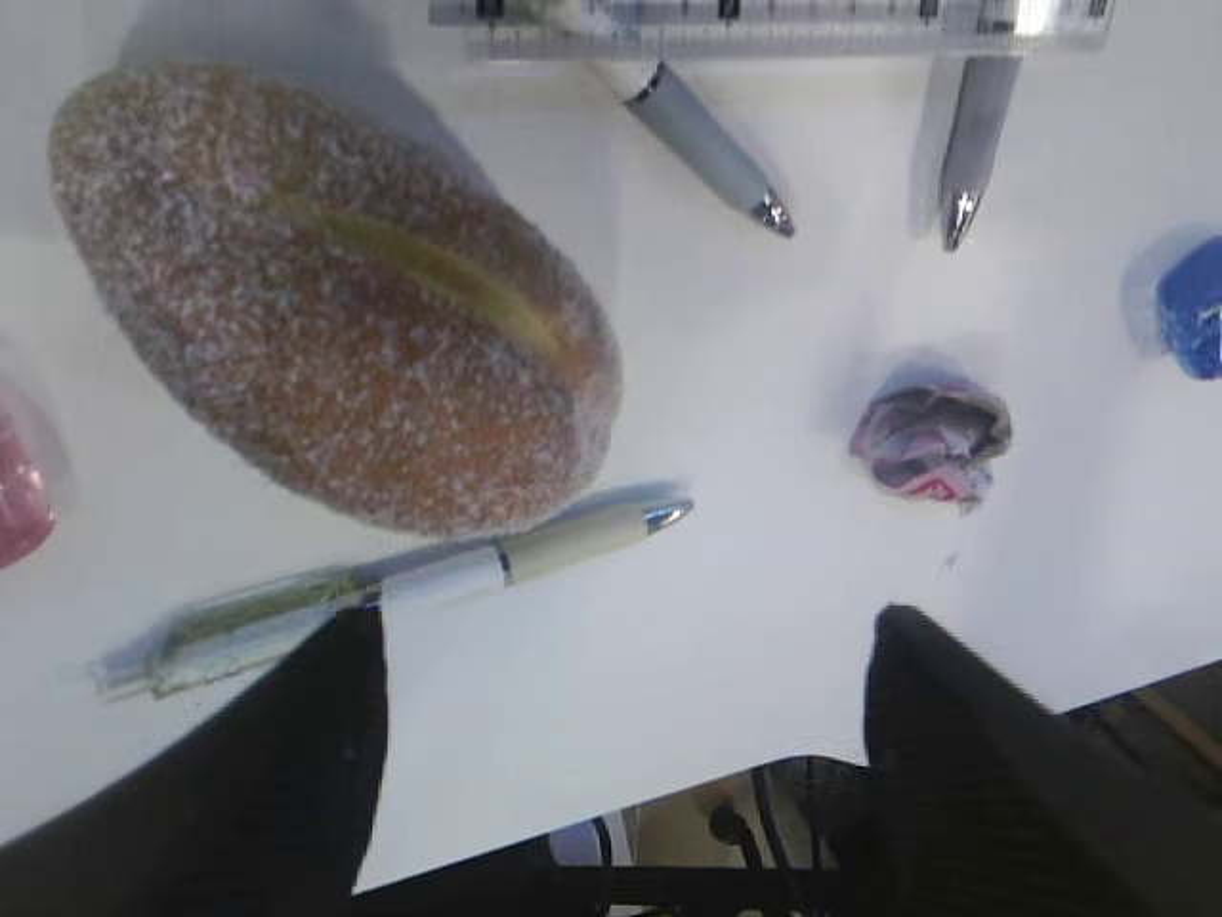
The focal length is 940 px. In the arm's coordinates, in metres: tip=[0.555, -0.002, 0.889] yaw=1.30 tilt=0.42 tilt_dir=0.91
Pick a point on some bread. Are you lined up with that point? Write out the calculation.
Bread: at (363, 319)
Spot straight below the gripper: (514, 472)
Gap right in the picture: about -0.021 m
Gap up in the picture: about 0.031 m
Picture right, in the arm's axes = (cos(yaw), sin(yaw)) = (cos(1.30), sin(1.30)) = (0.267, 0.964)
Picture up, in the arm's axes = (-sin(yaw), cos(yaw)) = (-0.964, 0.267)
Move = gap right * picture right + gap up * picture up = -0.021 * (0.267, 0.964) + 0.031 * (-0.964, 0.267) = (-0.035, -0.012) m
Goal = tip + move = (0.555, -0.002) + (-0.035, -0.012) = (0.520, -0.014) m
Distance to move = sqrt((-0.035)^2 + (-0.012)^2) = 0.037 m
Lined up (within 0.02 m)? 0.037 >= 0.02, so no
